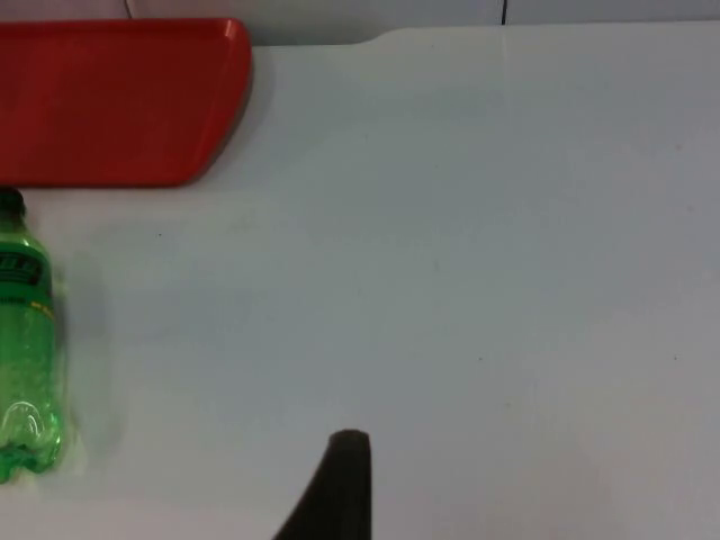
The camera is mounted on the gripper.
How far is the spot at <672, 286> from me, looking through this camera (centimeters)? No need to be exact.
49
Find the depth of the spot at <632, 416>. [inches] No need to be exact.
17
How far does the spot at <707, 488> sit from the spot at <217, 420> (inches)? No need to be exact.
12
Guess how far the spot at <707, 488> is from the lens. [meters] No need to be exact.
0.39
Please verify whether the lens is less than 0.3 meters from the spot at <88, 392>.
no
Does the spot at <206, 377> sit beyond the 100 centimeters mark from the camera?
no
